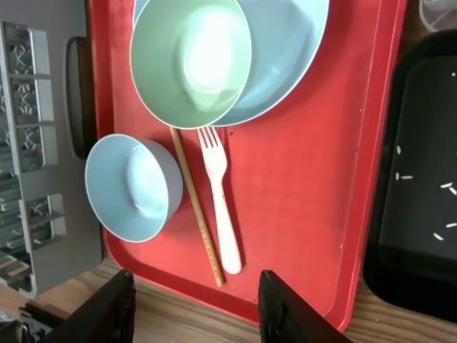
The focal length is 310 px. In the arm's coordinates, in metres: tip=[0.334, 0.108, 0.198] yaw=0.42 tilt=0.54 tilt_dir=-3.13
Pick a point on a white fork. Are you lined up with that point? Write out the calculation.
White fork: at (214, 156)
Going straight down, the gripper lands at: (311, 166)
Error right in the picture: about -0.092 m
Error up in the picture: about 0.000 m
Picture right, in the arm's axes = (cos(yaw), sin(yaw)) = (cos(0.42), sin(0.42)) = (0.913, 0.408)
Picture up, in the arm's axes = (-sin(yaw), cos(yaw)) = (-0.408, 0.913)
Move = error right * picture right + error up * picture up = -0.092 * (0.913, 0.408) + 0.000 * (-0.408, 0.913) = (-0.084, -0.038) m
Goal = tip + move = (0.334, 0.108) + (-0.084, -0.038) = (0.250, 0.070) m
Distance to move = sqrt((-0.084)^2 + (-0.038)^2) = 0.092 m
Lined up (within 0.02 m)? 0.092 >= 0.02, so no
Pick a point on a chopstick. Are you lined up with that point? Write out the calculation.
Chopstick: at (206, 236)
Going straight down, the gripper lands at: (311, 166)
Error right in the picture: about -0.103 m
Error up in the picture: about -0.090 m
Picture right, in the arm's axes = (cos(yaw), sin(yaw)) = (cos(0.42), sin(0.42)) = (0.913, 0.408)
Picture up, in the arm's axes = (-sin(yaw), cos(yaw)) = (-0.408, 0.913)
Move = error right * picture right + error up * picture up = -0.103 * (0.913, 0.408) + (-0.090) * (-0.408, 0.913) = (-0.057, -0.124) m
Goal = tip + move = (0.334, 0.108) + (-0.057, -0.124) = (0.277, -0.016) m
Distance to move = sqrt((-0.057)^2 + (-0.124)^2) = 0.136 m
Lined up (within 0.02 m)? 0.136 >= 0.02, so no
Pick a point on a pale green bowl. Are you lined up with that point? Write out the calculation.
Pale green bowl: at (191, 41)
Going straight down, the gripper lands at: (311, 166)
Error right in the picture: about -0.119 m
Error up in the picture: about 0.111 m
Picture right, in the arm's axes = (cos(yaw), sin(yaw)) = (cos(0.42), sin(0.42)) = (0.913, 0.408)
Picture up, in the arm's axes = (-sin(yaw), cos(yaw)) = (-0.408, 0.913)
Move = error right * picture right + error up * picture up = -0.119 * (0.913, 0.408) + 0.111 * (-0.408, 0.913) = (-0.154, 0.053) m
Goal = tip + move = (0.334, 0.108) + (-0.154, 0.053) = (0.180, 0.161) m
Distance to move = sqrt((-0.154)^2 + 0.053^2) = 0.163 m
Lined up (within 0.02 m)? 0.163 >= 0.02, so no
